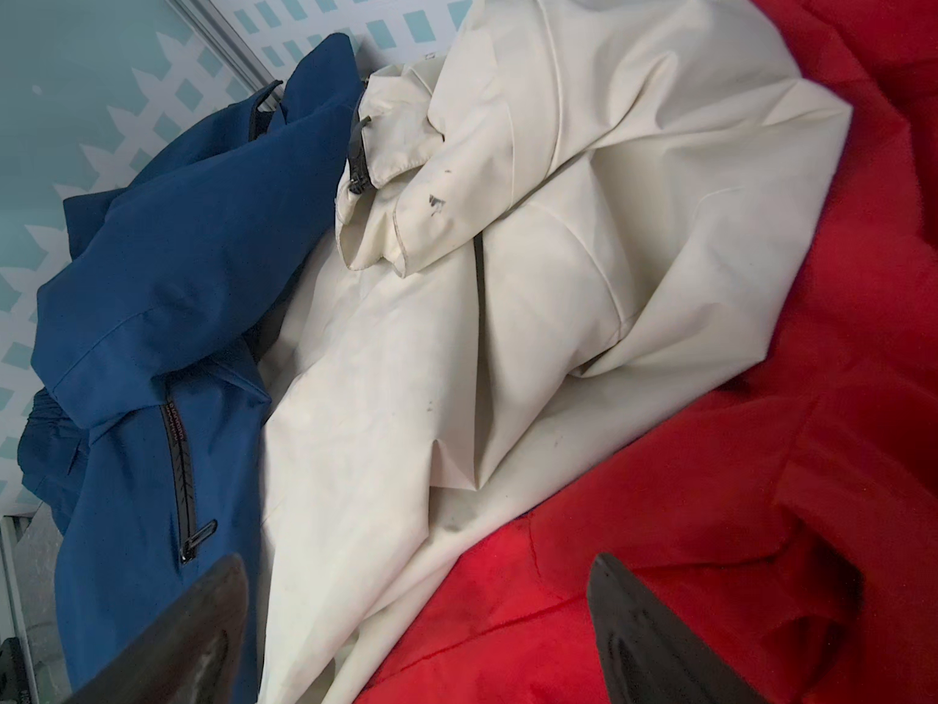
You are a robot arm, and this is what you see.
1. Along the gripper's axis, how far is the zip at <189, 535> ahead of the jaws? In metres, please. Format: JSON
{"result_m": 0.136}
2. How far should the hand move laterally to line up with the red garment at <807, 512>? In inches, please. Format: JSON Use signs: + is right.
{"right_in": 4.0}
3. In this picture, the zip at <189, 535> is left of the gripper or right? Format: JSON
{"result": "left"}
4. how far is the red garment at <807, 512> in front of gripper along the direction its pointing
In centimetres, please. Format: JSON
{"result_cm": 1.8}
